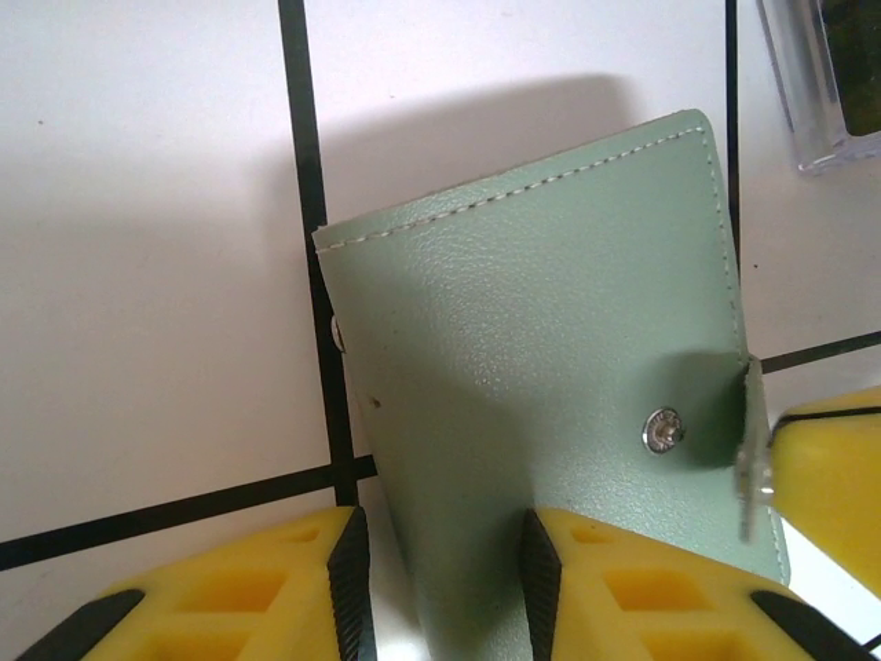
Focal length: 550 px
Q: In the hand cam, gripper up or down to aim squarely at the pale green card holder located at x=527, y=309?
A: To line up on the pale green card holder, the camera view shows the gripper should go up.
Q: Quick one: is the pale green card holder leftward of the tool tip?
A: no
Q: Checking: how far is the pale green card holder from my camera right now?
A: The distance between the lens and the pale green card holder is 3.2 inches.
